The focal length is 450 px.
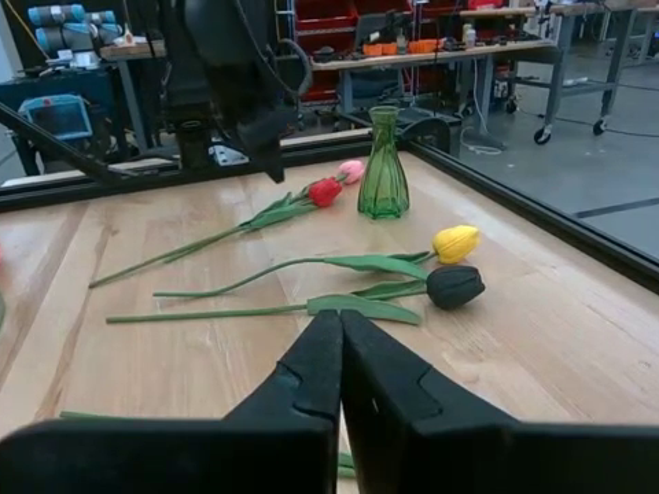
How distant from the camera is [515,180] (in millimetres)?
2888

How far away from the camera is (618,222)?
231.5 cm

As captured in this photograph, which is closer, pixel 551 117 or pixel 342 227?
pixel 342 227

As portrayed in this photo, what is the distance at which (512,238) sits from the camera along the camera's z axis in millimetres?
493

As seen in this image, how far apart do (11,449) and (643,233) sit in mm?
2645

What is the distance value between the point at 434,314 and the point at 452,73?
3.988m

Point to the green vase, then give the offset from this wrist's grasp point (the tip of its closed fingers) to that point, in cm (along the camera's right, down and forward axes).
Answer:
(380, 165), offset (5.7, -11.5, 42.1)

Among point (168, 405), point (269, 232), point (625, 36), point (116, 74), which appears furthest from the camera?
point (625, 36)

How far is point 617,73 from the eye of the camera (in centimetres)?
360.3

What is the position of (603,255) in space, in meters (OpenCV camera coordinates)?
(0.259, 0.008, 0.437)

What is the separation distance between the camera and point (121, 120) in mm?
2524

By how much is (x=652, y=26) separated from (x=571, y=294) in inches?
287.53

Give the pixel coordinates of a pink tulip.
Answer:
(352,170)

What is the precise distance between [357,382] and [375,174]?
0.473 m

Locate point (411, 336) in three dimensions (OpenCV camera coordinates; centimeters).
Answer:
(6.4, 7.1, 35.5)

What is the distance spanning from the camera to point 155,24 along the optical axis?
1.996ft

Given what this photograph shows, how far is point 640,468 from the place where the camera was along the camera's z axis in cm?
3.7

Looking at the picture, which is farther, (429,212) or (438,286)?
(429,212)

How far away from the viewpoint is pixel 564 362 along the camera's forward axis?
1.062 ft
